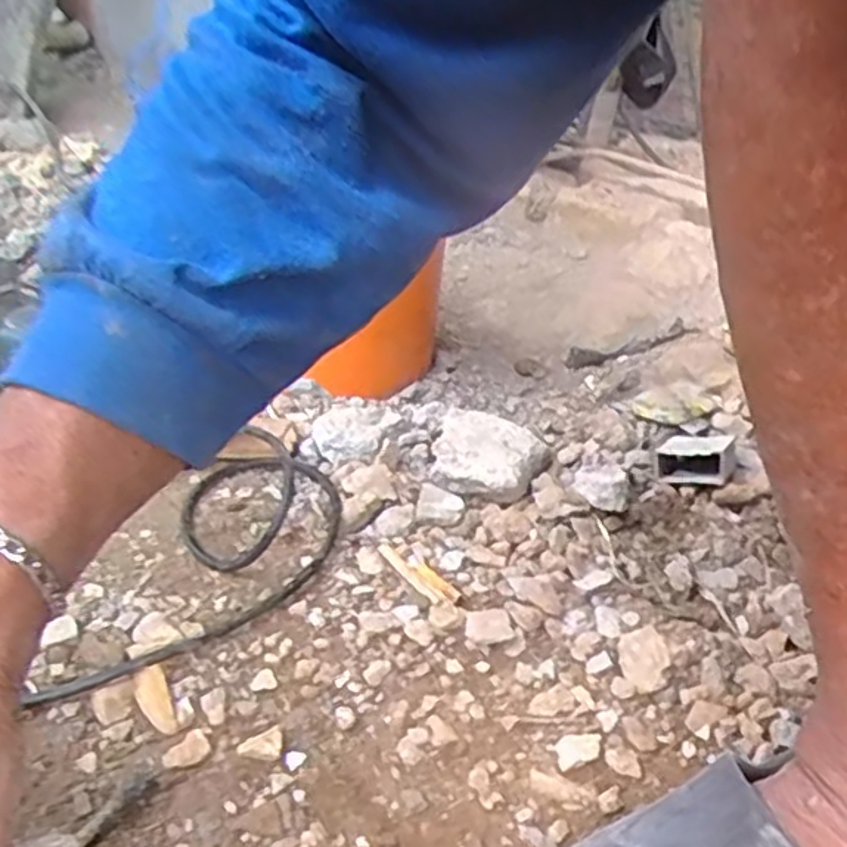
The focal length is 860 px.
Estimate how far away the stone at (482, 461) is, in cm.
63.9
